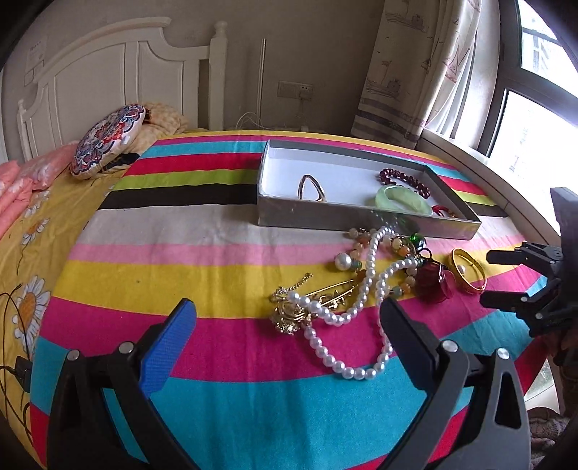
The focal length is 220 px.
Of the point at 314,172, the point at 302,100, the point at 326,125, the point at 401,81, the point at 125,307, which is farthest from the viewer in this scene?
the point at 326,125

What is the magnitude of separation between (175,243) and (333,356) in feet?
0.515

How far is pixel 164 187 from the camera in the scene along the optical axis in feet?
0.811

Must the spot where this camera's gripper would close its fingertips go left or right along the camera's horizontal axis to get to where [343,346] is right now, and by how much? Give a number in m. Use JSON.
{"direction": "right", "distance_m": 0.036}

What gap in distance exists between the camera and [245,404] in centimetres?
9.7

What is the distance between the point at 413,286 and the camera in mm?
166

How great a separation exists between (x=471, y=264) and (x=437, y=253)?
0.057 meters

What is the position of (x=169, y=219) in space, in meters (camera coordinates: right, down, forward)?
(-0.120, -0.018, 0.203)

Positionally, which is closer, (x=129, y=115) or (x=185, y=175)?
(x=185, y=175)

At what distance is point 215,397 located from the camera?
97mm

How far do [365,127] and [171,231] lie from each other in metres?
0.879

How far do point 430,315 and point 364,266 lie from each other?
0.074m

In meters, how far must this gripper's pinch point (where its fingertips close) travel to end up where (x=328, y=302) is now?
0.031

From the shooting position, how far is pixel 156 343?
0.068 meters

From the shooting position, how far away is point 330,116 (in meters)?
1.038

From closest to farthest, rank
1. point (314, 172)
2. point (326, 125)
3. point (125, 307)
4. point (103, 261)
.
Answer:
point (125, 307)
point (103, 261)
point (314, 172)
point (326, 125)

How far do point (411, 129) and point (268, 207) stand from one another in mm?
690

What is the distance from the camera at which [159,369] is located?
0.214ft

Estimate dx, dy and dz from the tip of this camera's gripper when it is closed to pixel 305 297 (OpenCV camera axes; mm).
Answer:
(10, 1, 1)

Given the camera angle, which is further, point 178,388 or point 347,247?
point 347,247

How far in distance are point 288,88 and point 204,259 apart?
1049 mm

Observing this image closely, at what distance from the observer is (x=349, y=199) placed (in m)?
0.259

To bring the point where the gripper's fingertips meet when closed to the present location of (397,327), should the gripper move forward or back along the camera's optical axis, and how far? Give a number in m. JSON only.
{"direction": "back", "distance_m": 0.044}

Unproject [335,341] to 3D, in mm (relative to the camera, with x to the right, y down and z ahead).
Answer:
(31, 67, 132)

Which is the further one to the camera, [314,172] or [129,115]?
[129,115]

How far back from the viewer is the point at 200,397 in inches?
3.77

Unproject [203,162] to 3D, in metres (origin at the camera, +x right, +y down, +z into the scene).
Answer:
(-0.128, -0.115, 0.308)
